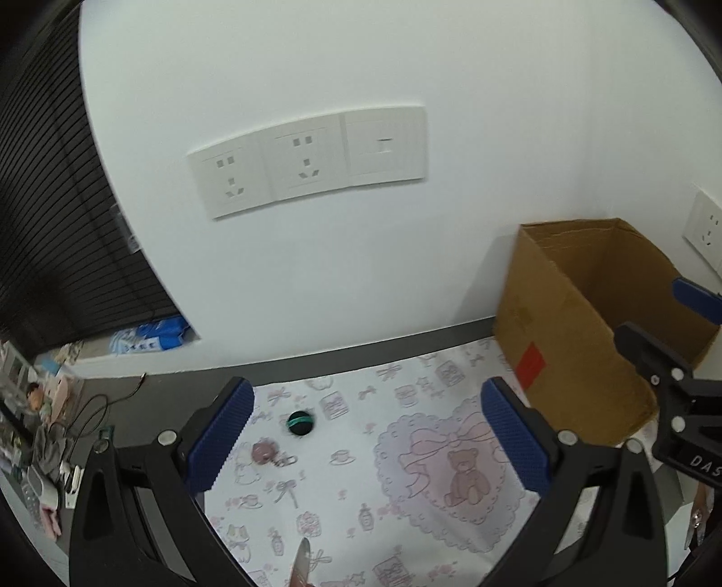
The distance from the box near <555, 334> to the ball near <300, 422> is 15 inches.
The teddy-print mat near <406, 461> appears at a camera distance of 13 inches.
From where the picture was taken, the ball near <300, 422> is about 15 inches away.
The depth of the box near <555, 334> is 11 inches.
